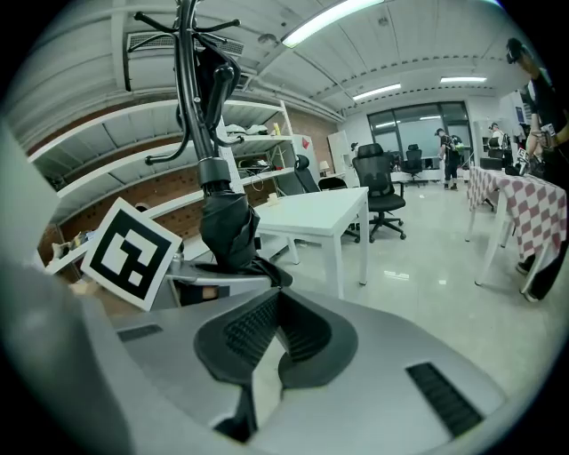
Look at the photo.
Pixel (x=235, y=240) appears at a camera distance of 6.4 in.
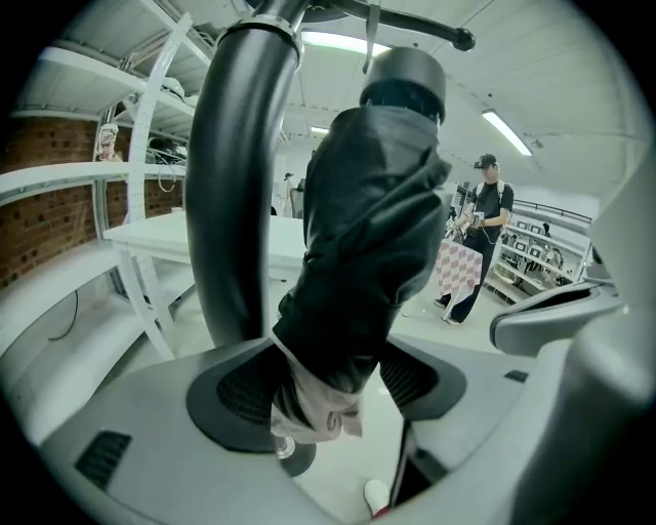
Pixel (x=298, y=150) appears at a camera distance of 164.5 in.
